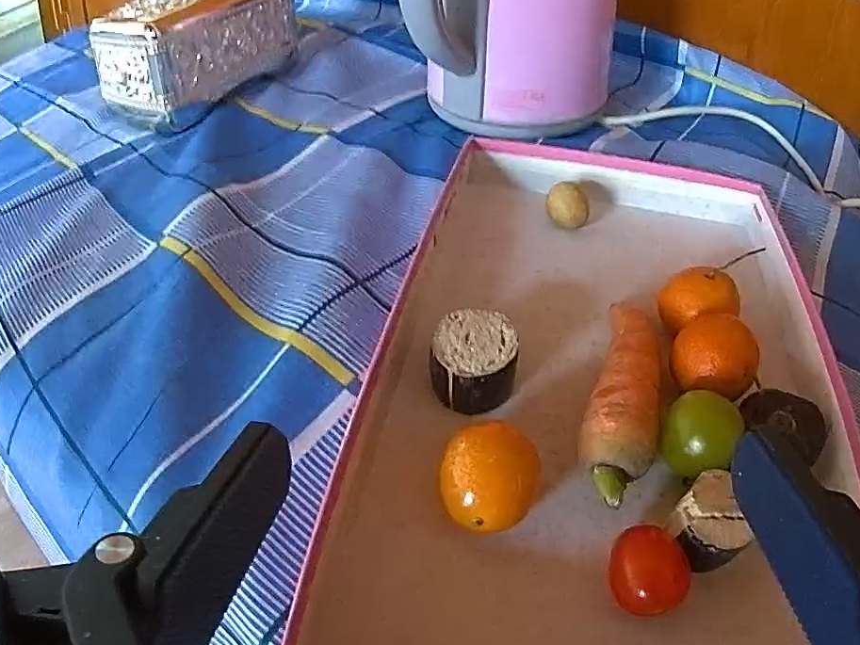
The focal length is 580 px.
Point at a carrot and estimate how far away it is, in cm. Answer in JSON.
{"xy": [622, 393], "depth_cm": 20.3}
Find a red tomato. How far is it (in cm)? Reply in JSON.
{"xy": [647, 569], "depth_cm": 15.4}
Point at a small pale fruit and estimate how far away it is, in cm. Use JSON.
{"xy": [569, 204], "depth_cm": 31.0}
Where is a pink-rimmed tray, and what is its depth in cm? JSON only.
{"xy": [521, 284], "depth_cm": 28.1}
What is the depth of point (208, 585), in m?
0.069
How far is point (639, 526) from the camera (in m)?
0.169
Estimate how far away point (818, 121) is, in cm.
46.1
